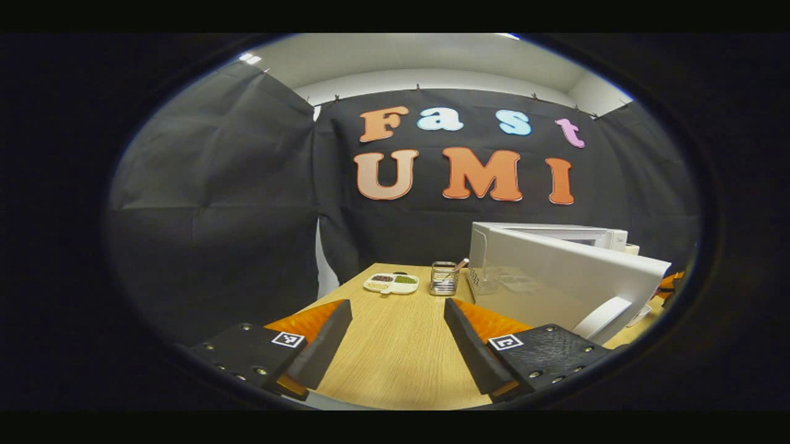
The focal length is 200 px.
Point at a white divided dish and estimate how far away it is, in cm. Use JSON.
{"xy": [385, 287], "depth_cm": 60.1}
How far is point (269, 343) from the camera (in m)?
0.067
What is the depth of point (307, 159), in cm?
101.0
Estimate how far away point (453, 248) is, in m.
0.923
